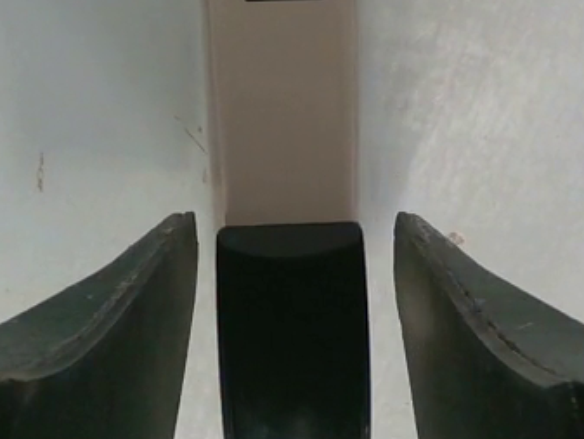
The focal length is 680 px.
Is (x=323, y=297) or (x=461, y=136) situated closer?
(x=323, y=297)

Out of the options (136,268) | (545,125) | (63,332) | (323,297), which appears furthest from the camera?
(545,125)

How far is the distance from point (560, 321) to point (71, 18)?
118 mm

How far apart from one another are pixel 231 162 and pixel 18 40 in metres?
0.060

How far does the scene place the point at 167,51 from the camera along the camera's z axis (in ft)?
0.493

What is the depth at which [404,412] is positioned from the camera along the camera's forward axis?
20.2cm

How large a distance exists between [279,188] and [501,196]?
0.064 m

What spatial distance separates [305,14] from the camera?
0.123m

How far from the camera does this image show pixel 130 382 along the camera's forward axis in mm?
93

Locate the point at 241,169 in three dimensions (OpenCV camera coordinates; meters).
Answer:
(-0.010, -0.010, 0.133)

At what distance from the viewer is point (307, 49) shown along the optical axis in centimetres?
12.6

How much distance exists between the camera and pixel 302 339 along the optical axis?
0.135 m

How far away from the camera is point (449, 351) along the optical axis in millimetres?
94

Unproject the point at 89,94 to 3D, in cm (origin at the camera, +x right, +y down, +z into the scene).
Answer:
(-4.7, -2.9, 15.5)

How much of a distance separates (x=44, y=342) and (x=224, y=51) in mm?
66

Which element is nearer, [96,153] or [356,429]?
[356,429]

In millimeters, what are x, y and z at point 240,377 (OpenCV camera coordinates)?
(-10, 30, 136)

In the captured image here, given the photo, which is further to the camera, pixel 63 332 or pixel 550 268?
pixel 550 268

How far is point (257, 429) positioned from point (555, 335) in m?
0.073

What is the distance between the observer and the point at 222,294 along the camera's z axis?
5.24 inches

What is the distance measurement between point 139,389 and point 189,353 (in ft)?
0.306

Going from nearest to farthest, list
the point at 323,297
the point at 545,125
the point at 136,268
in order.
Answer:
the point at 136,268 → the point at 323,297 → the point at 545,125

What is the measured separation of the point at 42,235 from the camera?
172mm
